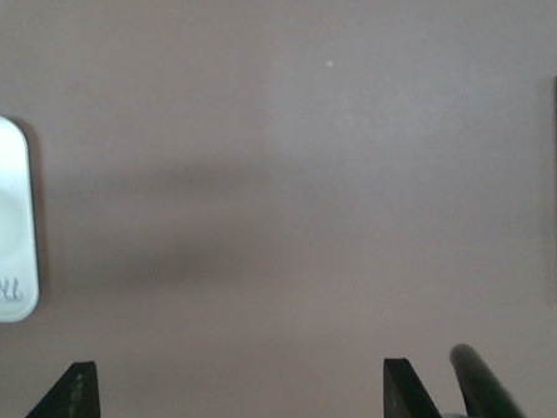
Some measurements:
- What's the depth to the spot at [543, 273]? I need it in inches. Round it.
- 20 in
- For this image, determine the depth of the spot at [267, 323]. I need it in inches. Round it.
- 21 in
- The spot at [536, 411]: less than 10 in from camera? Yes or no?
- no
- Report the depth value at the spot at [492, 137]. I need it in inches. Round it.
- 19 in
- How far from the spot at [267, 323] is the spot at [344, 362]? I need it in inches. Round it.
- 4 in
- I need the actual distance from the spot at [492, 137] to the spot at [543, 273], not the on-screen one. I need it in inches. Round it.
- 6 in
